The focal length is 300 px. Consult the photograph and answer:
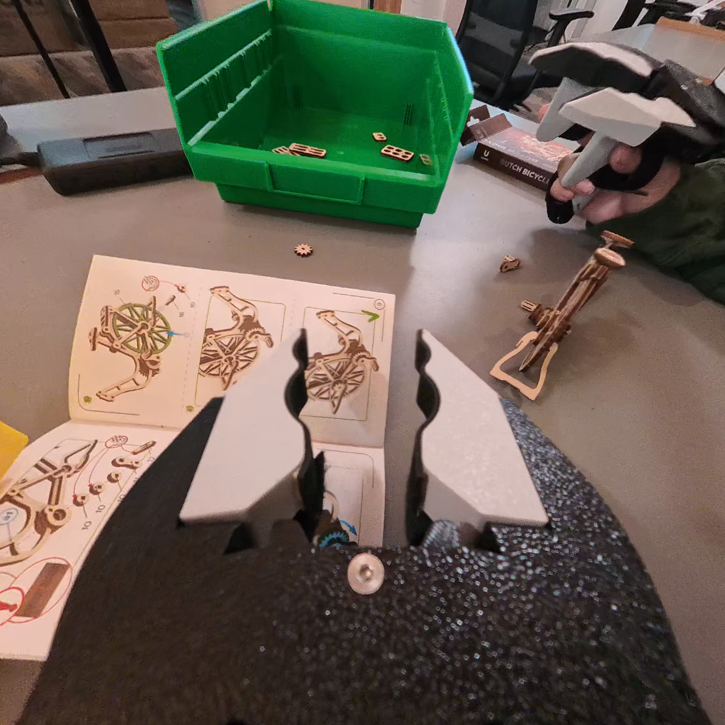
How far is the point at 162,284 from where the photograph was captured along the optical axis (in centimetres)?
15.8

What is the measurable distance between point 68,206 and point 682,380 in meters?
0.497

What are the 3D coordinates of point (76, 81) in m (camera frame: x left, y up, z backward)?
(2.019, 1.987, -2.150)

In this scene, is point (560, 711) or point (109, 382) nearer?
point (560, 711)

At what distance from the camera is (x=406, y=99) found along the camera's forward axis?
0.414m

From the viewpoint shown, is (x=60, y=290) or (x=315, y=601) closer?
(x=315, y=601)

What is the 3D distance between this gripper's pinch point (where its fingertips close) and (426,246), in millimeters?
164

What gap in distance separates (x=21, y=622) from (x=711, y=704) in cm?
25.3

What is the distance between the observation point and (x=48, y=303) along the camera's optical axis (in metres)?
0.198

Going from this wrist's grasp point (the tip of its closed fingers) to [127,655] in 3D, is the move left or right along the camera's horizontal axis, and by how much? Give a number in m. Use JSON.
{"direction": "left", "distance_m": 0.032}

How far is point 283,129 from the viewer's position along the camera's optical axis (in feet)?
1.253

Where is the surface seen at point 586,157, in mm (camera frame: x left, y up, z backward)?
(-158, 144, -214)

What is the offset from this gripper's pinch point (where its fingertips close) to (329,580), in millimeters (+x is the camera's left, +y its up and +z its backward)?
(6, -50, 103)

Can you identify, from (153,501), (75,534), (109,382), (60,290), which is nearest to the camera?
(153,501)

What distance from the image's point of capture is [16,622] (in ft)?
0.318

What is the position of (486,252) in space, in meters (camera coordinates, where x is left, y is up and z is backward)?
(-0.114, 0.101, -0.279)

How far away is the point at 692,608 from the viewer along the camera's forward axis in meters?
0.137

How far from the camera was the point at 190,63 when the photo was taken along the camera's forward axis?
0.746 ft

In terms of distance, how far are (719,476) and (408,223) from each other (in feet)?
0.901

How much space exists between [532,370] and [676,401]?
96mm

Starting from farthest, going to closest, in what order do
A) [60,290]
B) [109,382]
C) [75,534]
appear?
[60,290] → [109,382] → [75,534]

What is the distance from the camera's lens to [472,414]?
3.43 inches

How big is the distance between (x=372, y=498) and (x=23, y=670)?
0.452 feet

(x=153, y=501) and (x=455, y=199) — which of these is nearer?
(x=153, y=501)

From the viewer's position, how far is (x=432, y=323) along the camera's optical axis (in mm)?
223

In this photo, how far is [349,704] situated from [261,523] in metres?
0.035

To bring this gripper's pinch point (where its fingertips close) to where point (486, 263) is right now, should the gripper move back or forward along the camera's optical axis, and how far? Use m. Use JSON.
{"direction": "forward", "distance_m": 0.118}
